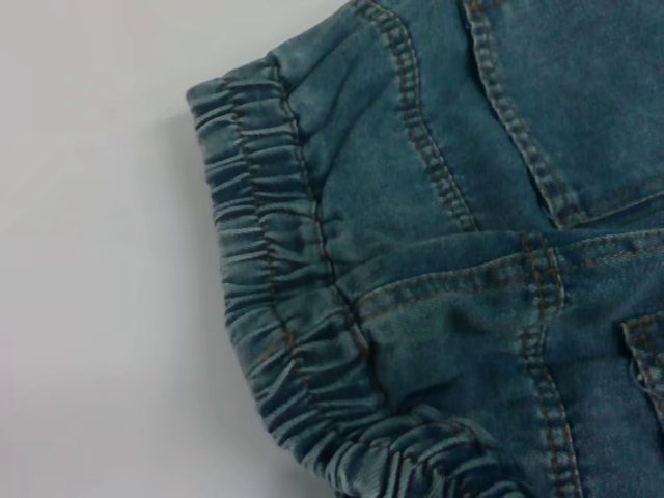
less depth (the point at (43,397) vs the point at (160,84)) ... the point at (43,397)
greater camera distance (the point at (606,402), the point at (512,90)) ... the point at (512,90)
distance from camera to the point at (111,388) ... 245 mm
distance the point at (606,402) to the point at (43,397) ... 209 mm
